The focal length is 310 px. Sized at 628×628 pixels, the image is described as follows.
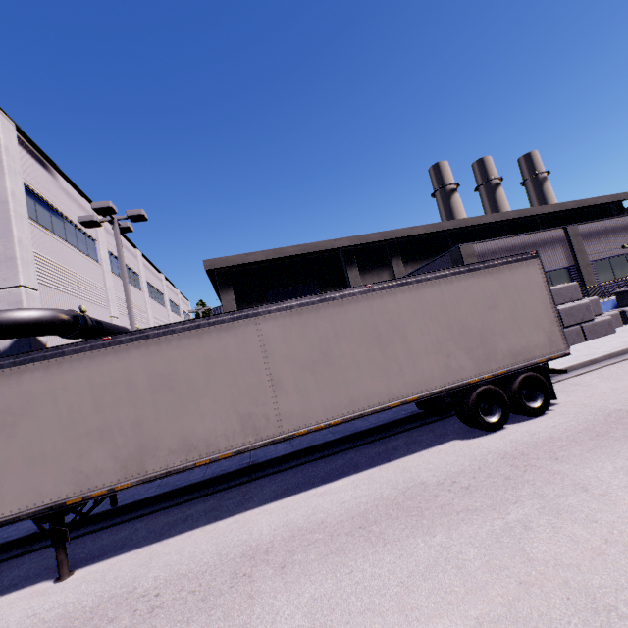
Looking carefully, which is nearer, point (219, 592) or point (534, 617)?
point (534, 617)

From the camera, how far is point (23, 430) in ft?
18.3

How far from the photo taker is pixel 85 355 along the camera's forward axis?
5.95 m

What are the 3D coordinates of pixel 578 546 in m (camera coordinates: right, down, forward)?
(3.04, 2.67, 3.61)

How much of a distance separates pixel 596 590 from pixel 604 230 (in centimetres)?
2572

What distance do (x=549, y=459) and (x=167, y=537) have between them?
7.32m

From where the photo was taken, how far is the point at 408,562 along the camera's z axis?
398 cm

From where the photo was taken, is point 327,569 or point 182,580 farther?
point 182,580

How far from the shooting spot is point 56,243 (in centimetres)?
1516

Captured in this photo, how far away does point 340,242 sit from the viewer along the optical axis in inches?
982

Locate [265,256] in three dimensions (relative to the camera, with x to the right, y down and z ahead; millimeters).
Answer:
(-3647, -4310, 23578)

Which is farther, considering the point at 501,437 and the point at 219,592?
the point at 501,437

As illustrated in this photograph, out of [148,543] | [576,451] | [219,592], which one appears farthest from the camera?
[148,543]

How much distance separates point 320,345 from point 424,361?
249cm

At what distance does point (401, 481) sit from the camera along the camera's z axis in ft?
20.1

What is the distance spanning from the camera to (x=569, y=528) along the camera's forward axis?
12.8 feet

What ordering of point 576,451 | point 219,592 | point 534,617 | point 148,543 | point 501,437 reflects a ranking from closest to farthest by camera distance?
point 534,617
point 219,592
point 576,451
point 148,543
point 501,437

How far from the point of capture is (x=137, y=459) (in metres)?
5.86

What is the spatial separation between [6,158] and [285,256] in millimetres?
15331

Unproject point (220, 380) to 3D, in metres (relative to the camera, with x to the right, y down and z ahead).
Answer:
(-1.90, 1.34, 6.35)

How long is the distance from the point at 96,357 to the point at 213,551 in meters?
4.06

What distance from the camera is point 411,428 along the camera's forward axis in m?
9.00

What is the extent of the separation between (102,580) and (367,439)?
6283mm
